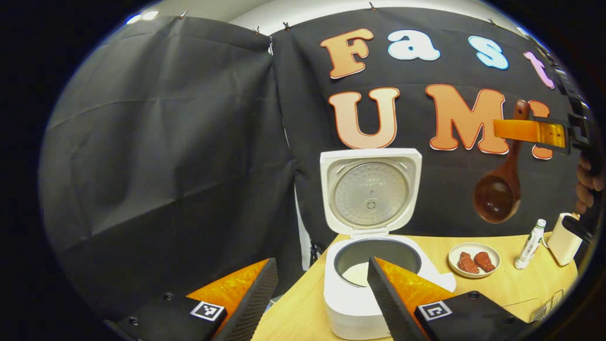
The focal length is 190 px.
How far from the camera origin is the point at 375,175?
42.5 cm

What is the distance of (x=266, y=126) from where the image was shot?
930 millimetres

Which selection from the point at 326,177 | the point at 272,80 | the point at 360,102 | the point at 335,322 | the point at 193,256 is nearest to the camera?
the point at 335,322

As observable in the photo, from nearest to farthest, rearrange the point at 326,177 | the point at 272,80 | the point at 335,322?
the point at 335,322, the point at 326,177, the point at 272,80

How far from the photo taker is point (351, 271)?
42.7 cm

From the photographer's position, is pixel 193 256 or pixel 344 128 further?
pixel 344 128

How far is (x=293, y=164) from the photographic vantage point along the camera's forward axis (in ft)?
3.516

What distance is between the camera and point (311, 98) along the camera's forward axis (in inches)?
37.15

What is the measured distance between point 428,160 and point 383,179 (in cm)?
36.5

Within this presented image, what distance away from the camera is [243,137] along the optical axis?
80.1 cm

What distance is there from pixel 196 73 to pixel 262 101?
0.390m

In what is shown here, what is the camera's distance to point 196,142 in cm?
61.0

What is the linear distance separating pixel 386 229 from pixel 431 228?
0.361m

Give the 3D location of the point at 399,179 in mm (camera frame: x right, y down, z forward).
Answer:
(232, 21, 416)

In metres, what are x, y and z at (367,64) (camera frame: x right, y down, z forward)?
(0.281, -0.566, 0.718)

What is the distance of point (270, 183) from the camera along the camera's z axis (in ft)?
3.060

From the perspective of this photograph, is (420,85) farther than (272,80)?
No

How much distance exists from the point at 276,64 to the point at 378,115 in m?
0.711

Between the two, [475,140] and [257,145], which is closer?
[475,140]

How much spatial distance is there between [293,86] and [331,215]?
0.840 meters

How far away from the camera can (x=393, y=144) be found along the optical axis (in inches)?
28.29

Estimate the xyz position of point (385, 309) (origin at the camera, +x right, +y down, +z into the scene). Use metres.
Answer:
(0.048, 0.096, 0.077)

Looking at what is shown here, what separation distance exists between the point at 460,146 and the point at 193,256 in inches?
43.72
